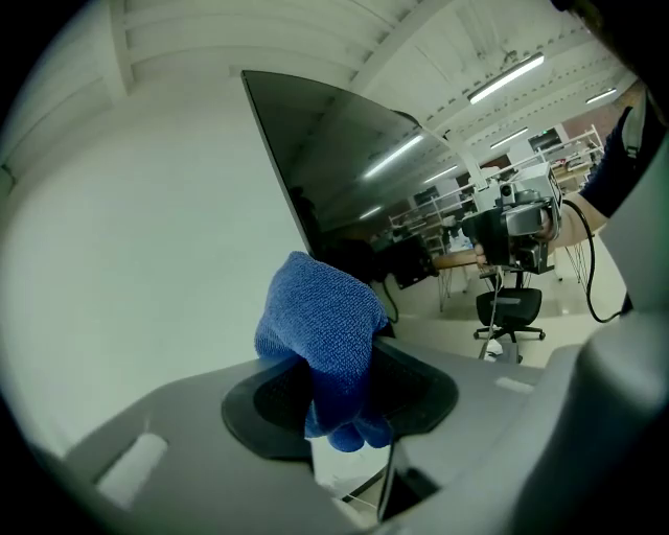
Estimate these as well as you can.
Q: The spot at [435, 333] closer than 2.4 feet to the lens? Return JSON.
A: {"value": false}
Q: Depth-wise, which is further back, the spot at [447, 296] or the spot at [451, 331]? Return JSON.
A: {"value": "spot at [447, 296]"}
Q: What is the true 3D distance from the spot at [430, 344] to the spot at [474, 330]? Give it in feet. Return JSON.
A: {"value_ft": 2}
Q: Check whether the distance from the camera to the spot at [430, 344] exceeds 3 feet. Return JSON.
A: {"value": true}
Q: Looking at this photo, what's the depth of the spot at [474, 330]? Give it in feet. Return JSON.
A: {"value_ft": 4}
